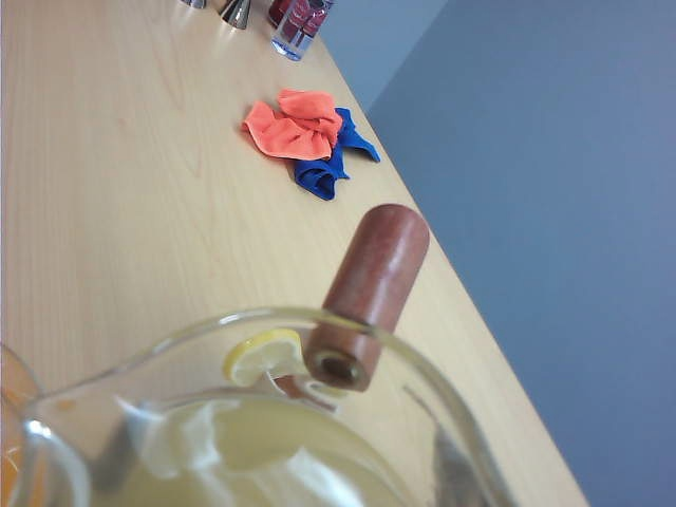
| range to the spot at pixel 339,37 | 7 ft |
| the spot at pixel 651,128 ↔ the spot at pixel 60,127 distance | 5 ft |
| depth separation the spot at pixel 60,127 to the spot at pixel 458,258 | 5 ft |
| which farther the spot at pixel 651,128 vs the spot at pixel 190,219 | the spot at pixel 651,128 |
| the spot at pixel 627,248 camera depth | 5 ft |
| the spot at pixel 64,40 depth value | 2 ft |
